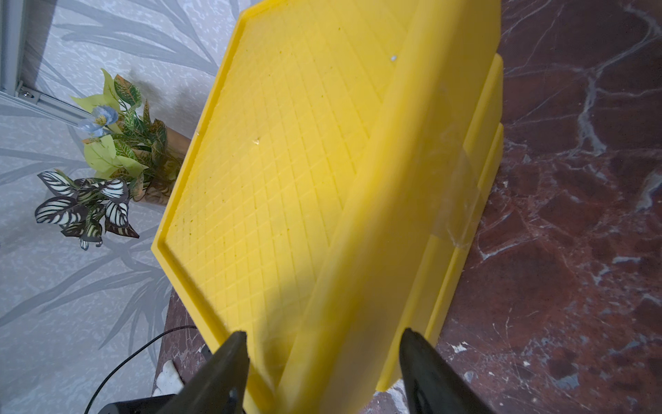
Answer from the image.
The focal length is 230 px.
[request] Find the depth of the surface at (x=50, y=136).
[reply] 55.4 cm.
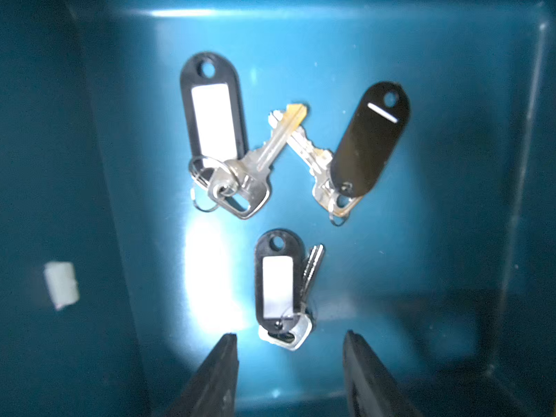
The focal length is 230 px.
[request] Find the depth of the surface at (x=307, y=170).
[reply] 10.7 cm.
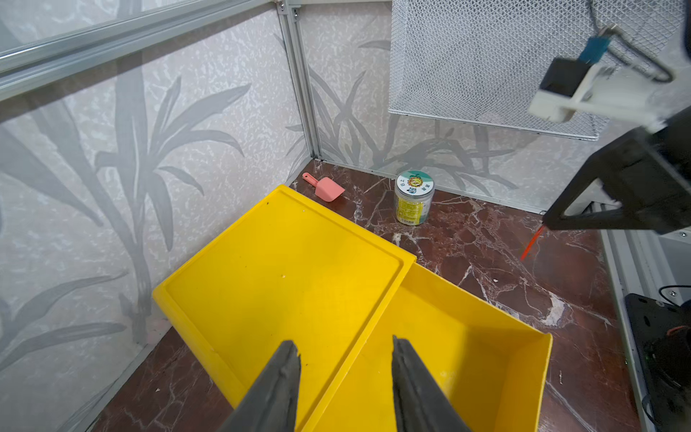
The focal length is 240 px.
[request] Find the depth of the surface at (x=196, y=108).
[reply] 44.6 cm.
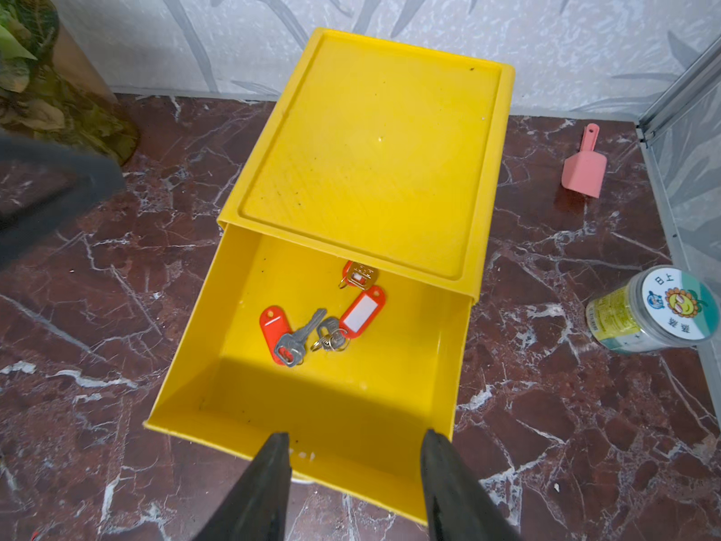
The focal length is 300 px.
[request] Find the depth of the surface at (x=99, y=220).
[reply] 47.4 cm.
